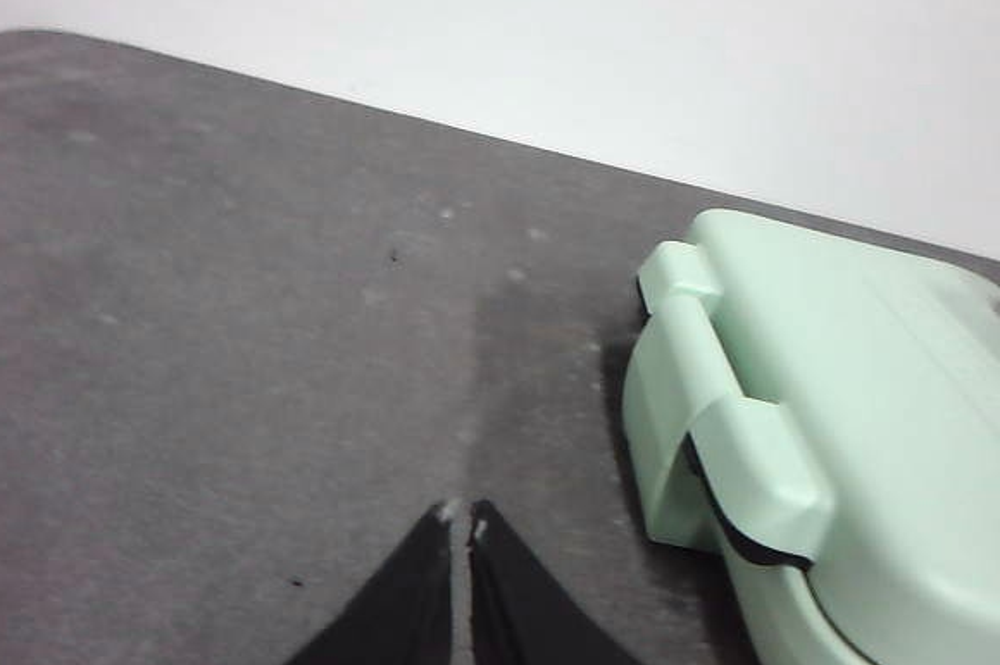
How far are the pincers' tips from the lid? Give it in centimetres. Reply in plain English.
Close to 23.7 cm.
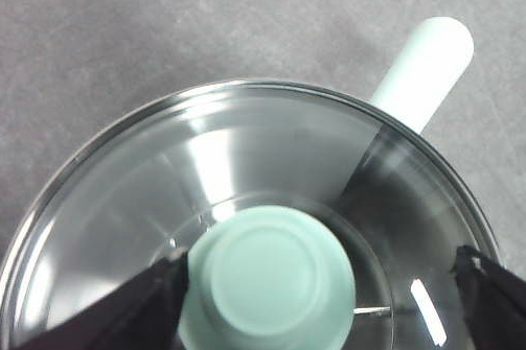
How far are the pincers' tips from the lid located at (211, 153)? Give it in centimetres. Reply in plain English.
Close to 7.4 cm.
